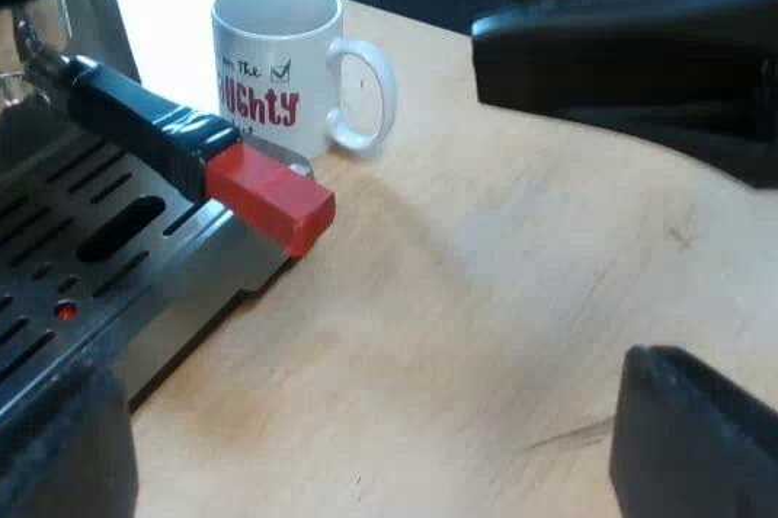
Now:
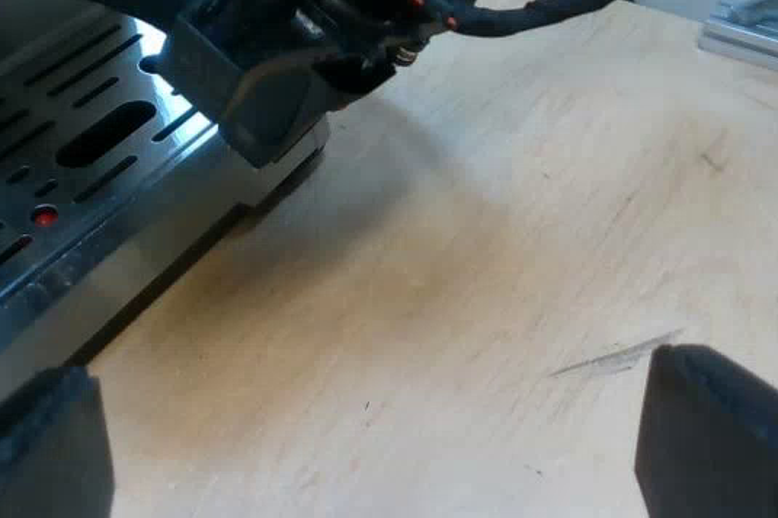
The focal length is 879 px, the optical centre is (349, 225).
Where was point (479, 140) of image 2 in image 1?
[463, 219]
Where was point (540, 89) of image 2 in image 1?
[521, 167]
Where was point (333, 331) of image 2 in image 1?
[328, 408]
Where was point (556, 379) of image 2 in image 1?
[532, 452]
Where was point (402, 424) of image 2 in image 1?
[390, 497]
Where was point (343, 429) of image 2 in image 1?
[337, 503]
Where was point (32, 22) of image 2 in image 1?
[52, 123]
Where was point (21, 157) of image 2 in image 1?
[43, 254]
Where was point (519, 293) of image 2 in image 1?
[499, 369]
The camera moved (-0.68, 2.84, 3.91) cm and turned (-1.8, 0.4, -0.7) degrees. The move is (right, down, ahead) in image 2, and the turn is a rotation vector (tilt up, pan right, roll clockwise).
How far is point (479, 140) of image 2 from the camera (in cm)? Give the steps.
Same point in image 1: (463, 219)
Lens distortion: small
Without the rotation = (463, 219) rotated by (1.8, -0.4, 0.7) degrees = (457, 193)
Parallax in y = 193 - 140 = 53 px
Pixels from centre = 193 - 225 = -32 px
Depth = (focal length * move down - pixels from centre * move ahead) / parallax = (879 * 2.84 - (-32) * 3.91) / 53 = (2496.36 - (-125.12)) / 53 = 2621.48 / 53 = 49.5 cm
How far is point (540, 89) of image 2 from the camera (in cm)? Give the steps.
Same point in image 1: (521, 167)
Lens distortion: small
Without the rotation = (521, 167) rotated by (1.8, -0.4, 0.7) degrees = (516, 141)
Parallax in y = 141 - 89 = 52 px
Pixels from centre = 141 - 225 = -84 px
Depth = (focal length * move down - pixels from centre * move ahead) / parallax = (879 * 2.84 - (-84) * 3.91) / 52 = (2496.36 - (-328.44)) / 52 = 2824.8 / 52 = 54.3 cm
